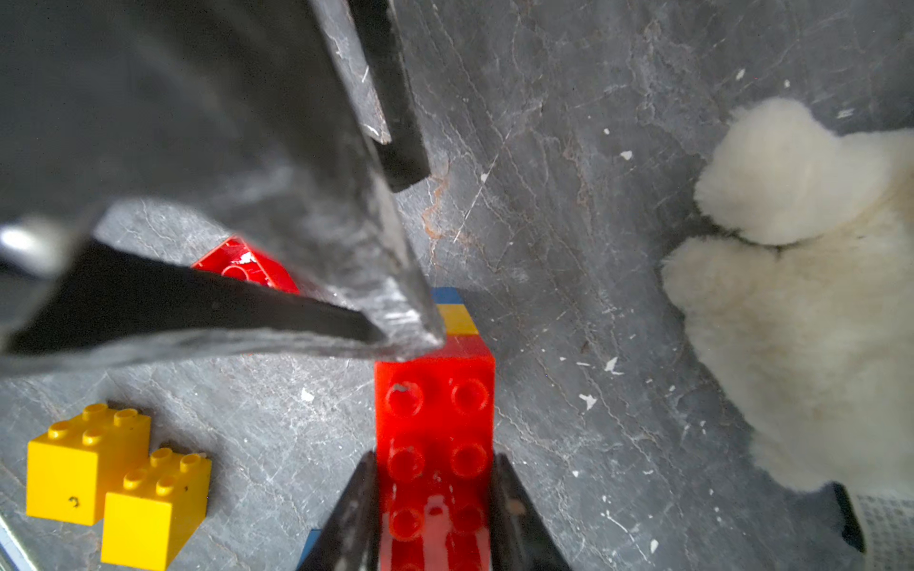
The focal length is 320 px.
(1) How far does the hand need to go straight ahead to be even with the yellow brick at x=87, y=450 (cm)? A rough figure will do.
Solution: Along where the gripper points, the separation between its tips and the yellow brick at x=87, y=450 is 4 centimetres.
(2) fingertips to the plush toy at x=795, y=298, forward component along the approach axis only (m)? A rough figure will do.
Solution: Along where the gripper points, the separation between its tips and the plush toy at x=795, y=298 is 0.06 metres.
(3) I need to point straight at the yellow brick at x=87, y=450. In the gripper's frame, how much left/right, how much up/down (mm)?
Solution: To line the gripper up with the yellow brick at x=87, y=450 in its own frame, it should move 171 millimetres to the left and 47 millimetres down.
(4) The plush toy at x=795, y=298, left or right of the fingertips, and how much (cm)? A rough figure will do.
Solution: Lining my fingers up with the plush toy at x=795, y=298 takes a sideways move of 15 centimetres to the right.
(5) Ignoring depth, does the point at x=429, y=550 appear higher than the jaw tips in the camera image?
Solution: No.
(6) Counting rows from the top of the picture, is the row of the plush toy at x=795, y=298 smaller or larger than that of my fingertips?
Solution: The row number is smaller for the plush toy at x=795, y=298.
